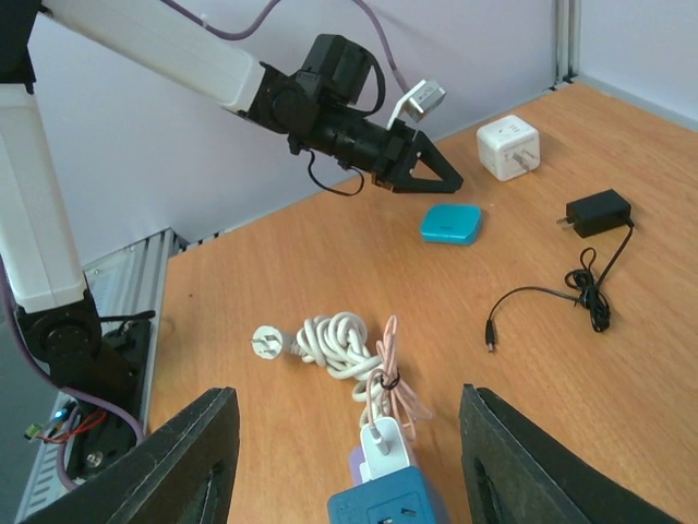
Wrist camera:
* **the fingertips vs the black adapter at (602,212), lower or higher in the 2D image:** Lower.
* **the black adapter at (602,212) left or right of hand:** Right.
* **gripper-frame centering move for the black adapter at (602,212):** 25.2 centimetres to the right, then 7.1 centimetres down.
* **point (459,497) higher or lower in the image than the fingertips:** Lower.
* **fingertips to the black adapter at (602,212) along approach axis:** 33.4 centimetres.
